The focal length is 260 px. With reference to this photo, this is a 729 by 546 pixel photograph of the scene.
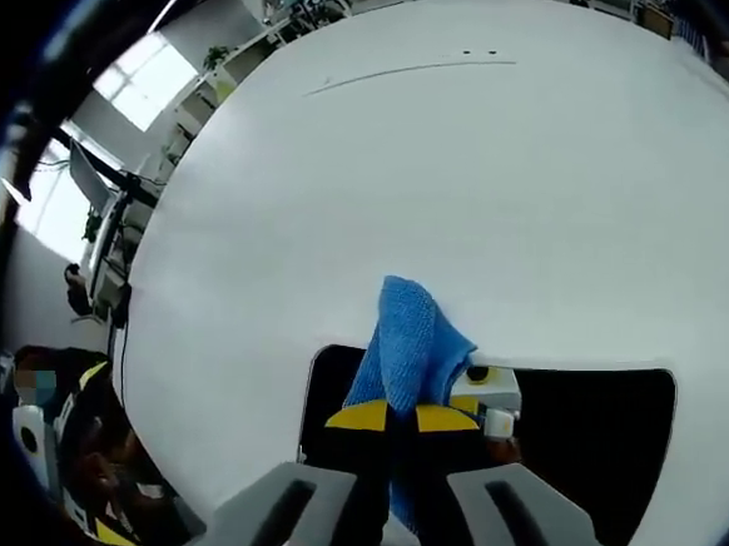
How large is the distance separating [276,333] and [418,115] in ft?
0.74

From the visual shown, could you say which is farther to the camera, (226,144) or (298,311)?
(226,144)

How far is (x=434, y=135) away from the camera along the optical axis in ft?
0.64

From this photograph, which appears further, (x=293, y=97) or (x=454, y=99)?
(x=293, y=97)

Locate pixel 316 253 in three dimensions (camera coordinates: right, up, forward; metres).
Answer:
(-0.036, 0.015, 0.194)

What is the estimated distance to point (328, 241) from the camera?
0.19m

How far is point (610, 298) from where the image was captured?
0.329 feet

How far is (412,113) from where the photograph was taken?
0.22m

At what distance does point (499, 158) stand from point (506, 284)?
3.89 inches

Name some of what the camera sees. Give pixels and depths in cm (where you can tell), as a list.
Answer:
- crumpled blue cleaning cloth [410,342]: 10.9 cm
- dark rectangular mirror [585,442]

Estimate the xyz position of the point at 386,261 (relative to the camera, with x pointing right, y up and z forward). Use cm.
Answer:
(1.4, 0.8, 16.8)

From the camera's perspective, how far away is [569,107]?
15.2cm

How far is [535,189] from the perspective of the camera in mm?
143

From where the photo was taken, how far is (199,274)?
10.30 inches

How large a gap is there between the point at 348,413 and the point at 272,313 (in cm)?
12.4

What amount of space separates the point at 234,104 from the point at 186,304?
55.3 cm

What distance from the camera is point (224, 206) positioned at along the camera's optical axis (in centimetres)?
29.1
